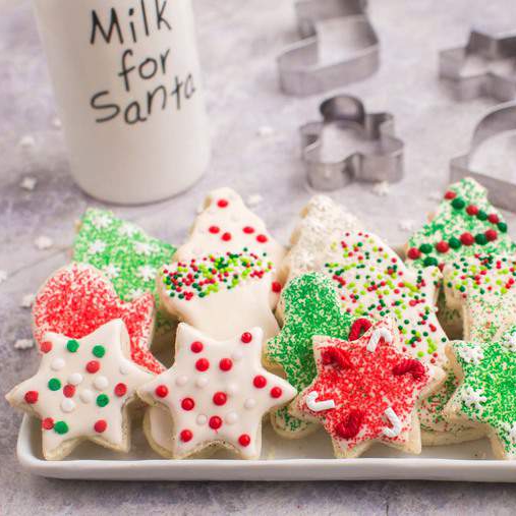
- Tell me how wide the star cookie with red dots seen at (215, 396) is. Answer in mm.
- Somewhere near 60mm.
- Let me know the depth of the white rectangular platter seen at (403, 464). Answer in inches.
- Roughly 22.1in from the viewpoint.
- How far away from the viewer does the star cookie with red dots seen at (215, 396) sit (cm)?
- Depth: 56.7cm.
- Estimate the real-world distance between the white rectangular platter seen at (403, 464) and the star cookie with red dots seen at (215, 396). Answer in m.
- Around 0.083m, point to point.
